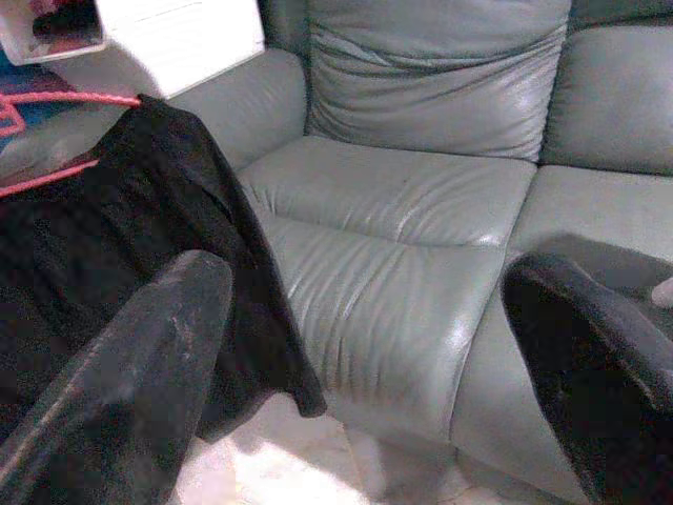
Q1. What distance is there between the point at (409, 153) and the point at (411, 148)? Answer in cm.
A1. about 1.6 cm

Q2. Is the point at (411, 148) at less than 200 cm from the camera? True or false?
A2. true

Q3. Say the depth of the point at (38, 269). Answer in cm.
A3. about 46.5 cm

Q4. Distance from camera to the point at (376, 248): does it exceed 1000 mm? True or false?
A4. false

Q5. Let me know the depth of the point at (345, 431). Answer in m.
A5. about 0.864 m

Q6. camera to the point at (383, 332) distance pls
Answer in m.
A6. about 0.525 m

